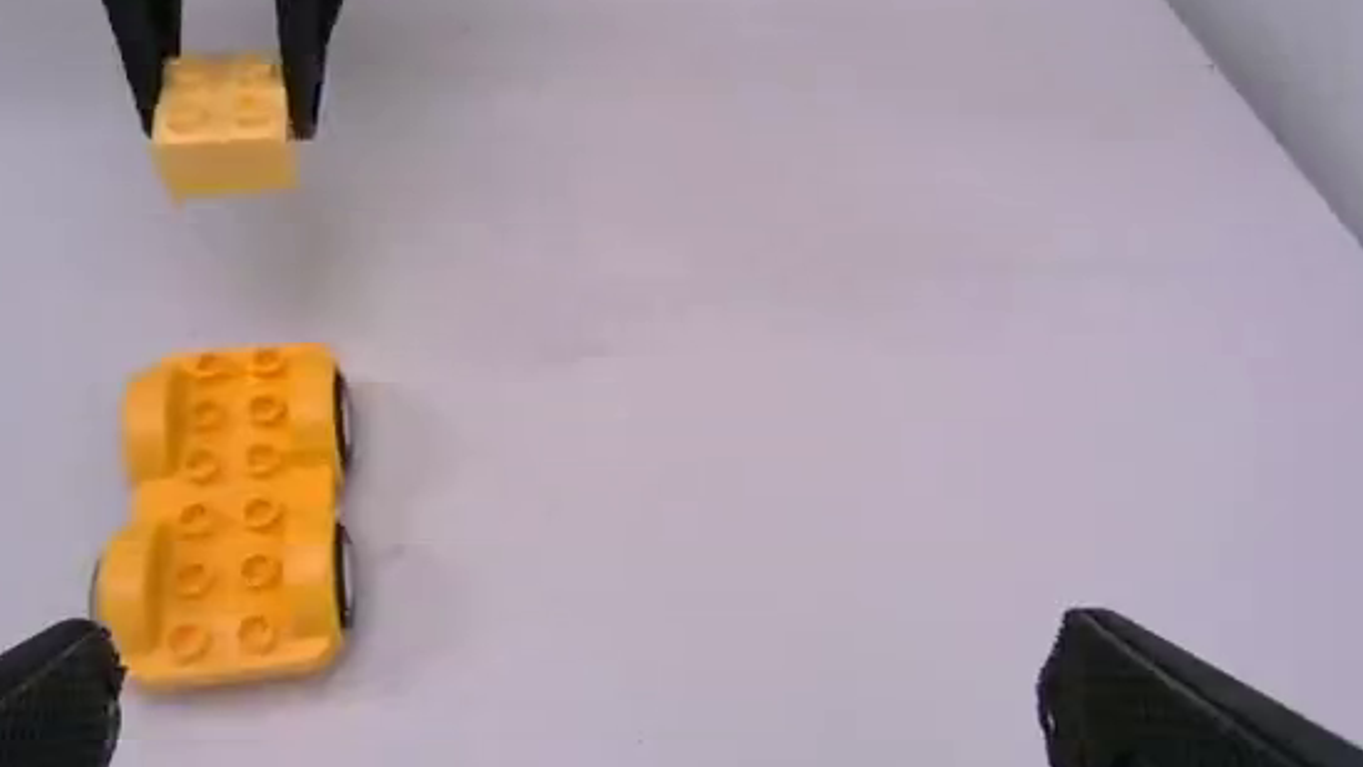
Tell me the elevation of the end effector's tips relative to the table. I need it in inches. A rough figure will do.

7 in.

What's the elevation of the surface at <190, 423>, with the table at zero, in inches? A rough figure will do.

1 in.

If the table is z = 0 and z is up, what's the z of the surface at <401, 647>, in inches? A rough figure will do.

0 in.

